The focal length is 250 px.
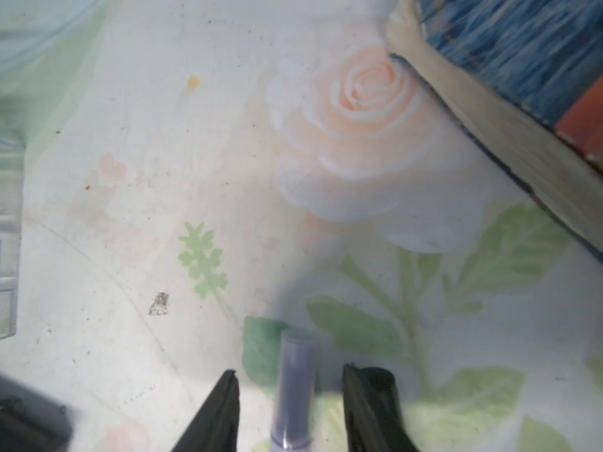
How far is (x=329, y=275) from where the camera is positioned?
118 millimetres

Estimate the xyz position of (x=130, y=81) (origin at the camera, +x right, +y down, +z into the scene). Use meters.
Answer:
(-0.091, -0.072, 0.131)

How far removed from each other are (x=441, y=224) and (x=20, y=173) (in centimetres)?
21.9

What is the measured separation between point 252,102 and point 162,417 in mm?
152

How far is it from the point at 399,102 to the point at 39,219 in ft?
0.635

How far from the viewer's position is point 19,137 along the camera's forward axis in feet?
0.433

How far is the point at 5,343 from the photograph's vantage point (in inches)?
4.91

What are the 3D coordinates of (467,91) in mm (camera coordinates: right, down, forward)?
(67, -51, 111)

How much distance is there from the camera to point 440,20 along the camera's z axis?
0.356ft

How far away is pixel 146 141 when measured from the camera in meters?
0.128

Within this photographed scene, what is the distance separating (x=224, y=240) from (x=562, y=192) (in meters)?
0.146

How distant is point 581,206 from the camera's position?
0.111m

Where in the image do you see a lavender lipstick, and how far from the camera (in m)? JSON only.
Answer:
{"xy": [295, 383], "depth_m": 0.103}

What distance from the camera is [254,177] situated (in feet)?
0.406

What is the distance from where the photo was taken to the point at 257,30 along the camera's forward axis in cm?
12.9

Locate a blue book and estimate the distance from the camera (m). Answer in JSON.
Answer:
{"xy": [546, 58], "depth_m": 0.099}
